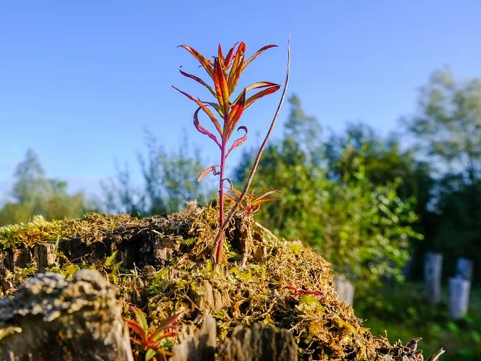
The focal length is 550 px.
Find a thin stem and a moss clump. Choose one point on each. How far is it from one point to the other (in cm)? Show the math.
Thin stem: pixel (257, 160), depth ≈ 33.6 cm
Moss clump: pixel (188, 280), depth ≈ 33.8 cm
Gap across the image ≈ 8.5 cm
Depth gap = 33.8 − 33.6 = 0.2 cm
Total distance = √(gap across the image² + depth gap²) = √(8.5² + 0.2²) = 8.5 cm
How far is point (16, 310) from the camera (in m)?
0.284
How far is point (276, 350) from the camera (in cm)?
29.7
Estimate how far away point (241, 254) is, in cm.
37.0
